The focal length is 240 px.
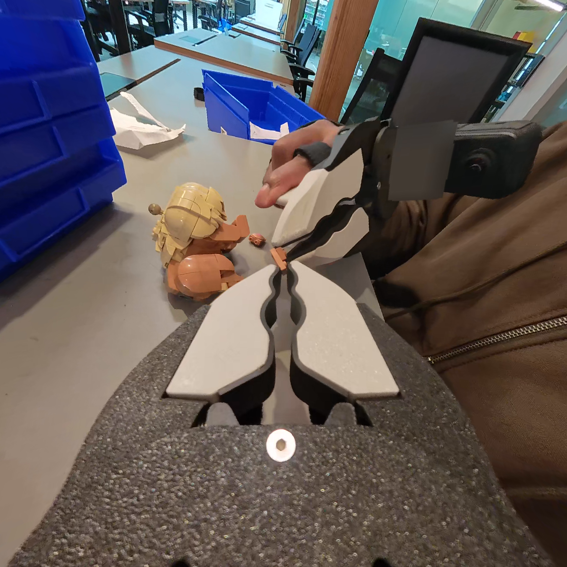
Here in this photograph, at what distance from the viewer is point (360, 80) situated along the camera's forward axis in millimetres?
2903

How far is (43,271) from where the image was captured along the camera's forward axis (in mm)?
208

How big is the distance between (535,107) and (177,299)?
91.83 inches

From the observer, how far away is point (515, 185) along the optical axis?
0.500 ft

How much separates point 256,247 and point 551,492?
297 mm

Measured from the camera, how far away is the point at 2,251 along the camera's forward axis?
0.17m

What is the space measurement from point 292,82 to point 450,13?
2.39 m

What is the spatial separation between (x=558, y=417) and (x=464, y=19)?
140.37 inches

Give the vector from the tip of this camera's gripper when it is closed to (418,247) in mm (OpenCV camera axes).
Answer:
(220, -49, 242)

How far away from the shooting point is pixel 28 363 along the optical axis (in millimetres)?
162

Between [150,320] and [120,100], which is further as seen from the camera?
[120,100]

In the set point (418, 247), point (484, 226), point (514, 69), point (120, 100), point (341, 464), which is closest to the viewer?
point (341, 464)

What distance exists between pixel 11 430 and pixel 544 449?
0.33m

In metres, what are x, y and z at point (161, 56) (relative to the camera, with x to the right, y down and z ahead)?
(-0.582, -1.081, 1.132)

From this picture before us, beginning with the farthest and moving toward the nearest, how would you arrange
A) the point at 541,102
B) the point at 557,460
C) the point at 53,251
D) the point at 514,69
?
the point at 541,102, the point at 514,69, the point at 53,251, the point at 557,460

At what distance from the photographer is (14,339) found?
6.66 inches

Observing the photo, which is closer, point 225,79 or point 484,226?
point 484,226

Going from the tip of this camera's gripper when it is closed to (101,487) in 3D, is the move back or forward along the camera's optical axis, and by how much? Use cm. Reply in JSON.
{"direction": "back", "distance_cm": 9.7}

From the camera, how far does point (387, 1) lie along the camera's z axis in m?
3.17

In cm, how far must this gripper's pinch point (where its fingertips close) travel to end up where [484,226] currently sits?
26.5

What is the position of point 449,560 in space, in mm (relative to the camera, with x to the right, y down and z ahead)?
(26, 43, 37)

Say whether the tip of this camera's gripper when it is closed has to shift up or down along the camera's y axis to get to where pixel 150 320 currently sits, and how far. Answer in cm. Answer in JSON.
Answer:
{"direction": "down", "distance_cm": 4.1}

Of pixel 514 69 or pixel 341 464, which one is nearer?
pixel 341 464

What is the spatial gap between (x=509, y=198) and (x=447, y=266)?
0.319 ft

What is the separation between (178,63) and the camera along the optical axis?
44.02 inches

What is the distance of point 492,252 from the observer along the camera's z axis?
234 mm

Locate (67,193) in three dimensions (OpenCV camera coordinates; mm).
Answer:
(-187, -78, 206)
